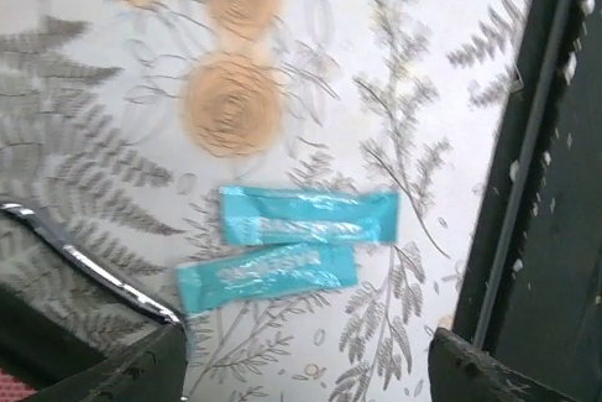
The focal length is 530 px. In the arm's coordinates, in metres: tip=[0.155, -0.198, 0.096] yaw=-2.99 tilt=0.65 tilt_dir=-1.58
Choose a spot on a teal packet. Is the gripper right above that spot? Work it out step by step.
Teal packet: at (271, 217)
Going straight down, the gripper lands at: (283, 272)
Error right in the image ≈ -0.005 m
Error up in the image ≈ 0.024 m
Image right, in the arm's axes = (cos(yaw), sin(yaw)) = (cos(-2.99), sin(-2.99)) = (-0.989, -0.151)
Image up, in the arm's axes = (-sin(yaw), cos(yaw)) = (0.151, -0.989)
Move = error right × image right + error up × image up = -0.005 × (-0.989, -0.151) + 0.024 × (0.151, -0.989) = (0.009, -0.023) m
Goal = tip + move = (0.155, -0.198) + (0.009, -0.023) = (0.164, -0.221) m
Length of the move = √(0.009² + (-0.023)²) = 0.025 m
Lined up (within 0.02 m)? 0.025 ≥ 0.02, so no
